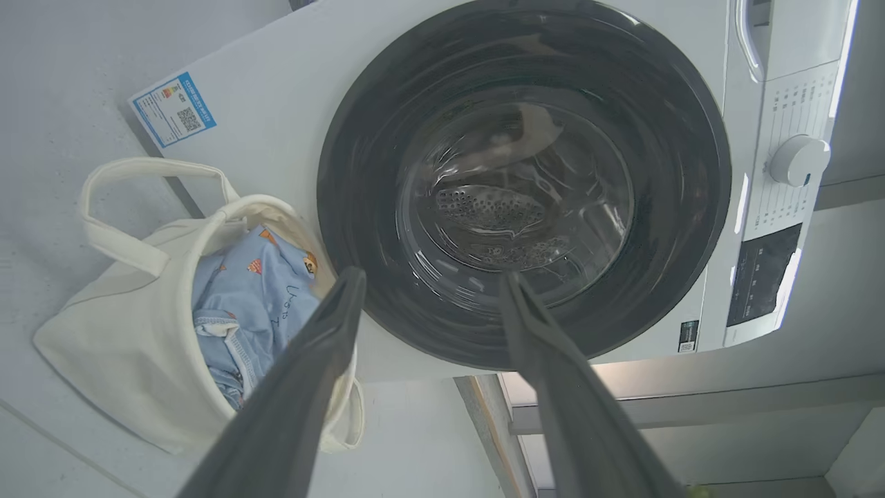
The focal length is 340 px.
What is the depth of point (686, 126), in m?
0.361
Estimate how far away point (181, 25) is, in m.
0.609
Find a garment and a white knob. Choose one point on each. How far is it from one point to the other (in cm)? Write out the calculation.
Garment: at (253, 301), depth: about 40.4 cm
White knob: at (800, 160), depth: about 36.7 cm
Offset in the image plane: about 65.1 cm
Depth offset = 40.4 - 36.7 = 3.7 cm
Straight-line distance = sqrt(offset in the image plane^2 + depth offset^2) = sqrt(65.1^2 + 3.7^2) = 65.2 cm
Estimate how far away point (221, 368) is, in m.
0.360
